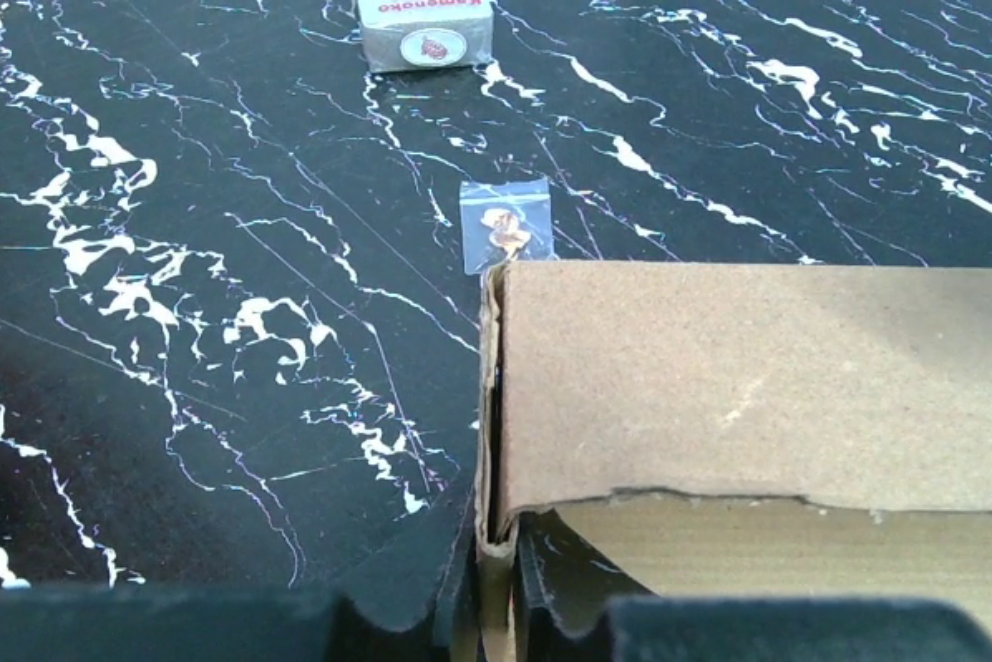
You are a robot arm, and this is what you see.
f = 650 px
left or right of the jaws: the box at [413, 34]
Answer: Going by the photo, left.
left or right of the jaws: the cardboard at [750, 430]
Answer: Going by the photo, right.
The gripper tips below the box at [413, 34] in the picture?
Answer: Yes.
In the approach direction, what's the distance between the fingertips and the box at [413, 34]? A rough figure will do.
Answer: 11 inches from the fingertips.
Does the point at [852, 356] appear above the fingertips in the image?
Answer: Yes.
